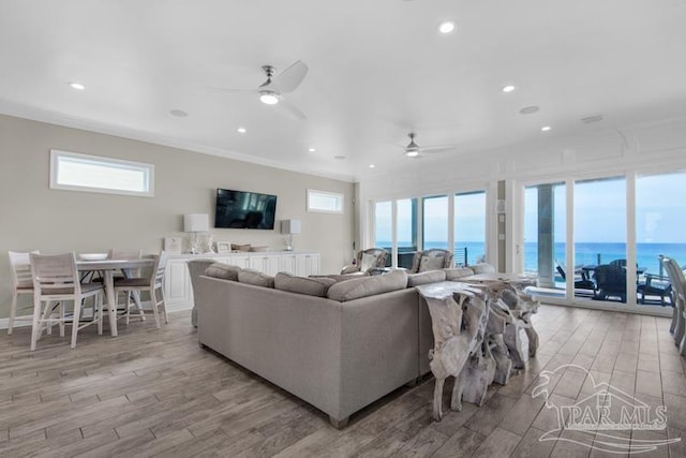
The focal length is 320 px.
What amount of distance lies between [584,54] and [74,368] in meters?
5.29

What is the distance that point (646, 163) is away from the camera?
187 inches

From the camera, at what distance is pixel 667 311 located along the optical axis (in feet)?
15.0

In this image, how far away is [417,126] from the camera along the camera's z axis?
472cm

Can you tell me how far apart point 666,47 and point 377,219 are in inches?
238

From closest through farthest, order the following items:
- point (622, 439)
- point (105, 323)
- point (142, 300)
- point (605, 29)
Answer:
point (622, 439), point (605, 29), point (105, 323), point (142, 300)

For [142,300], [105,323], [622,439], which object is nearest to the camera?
[622,439]

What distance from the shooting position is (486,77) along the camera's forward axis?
10.8 ft

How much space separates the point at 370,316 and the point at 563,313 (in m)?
4.22

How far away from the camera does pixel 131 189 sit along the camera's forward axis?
5012 millimetres

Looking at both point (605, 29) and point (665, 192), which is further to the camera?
point (665, 192)

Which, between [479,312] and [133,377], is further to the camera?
[133,377]

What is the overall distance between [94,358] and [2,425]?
111 cm

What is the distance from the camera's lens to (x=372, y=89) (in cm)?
355

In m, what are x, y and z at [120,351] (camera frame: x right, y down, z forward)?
(-2.23, 1.23, 3.23)

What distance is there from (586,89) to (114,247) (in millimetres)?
6510

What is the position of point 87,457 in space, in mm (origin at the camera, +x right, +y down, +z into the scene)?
(-1326, 1184, 1671)

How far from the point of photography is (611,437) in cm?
184

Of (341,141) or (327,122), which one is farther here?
(341,141)

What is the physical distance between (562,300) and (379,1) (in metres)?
5.53

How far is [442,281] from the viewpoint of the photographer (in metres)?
2.87

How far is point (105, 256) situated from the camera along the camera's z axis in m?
4.48

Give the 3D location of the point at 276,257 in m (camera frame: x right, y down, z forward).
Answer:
(-1.30, 0.56, 6.25)
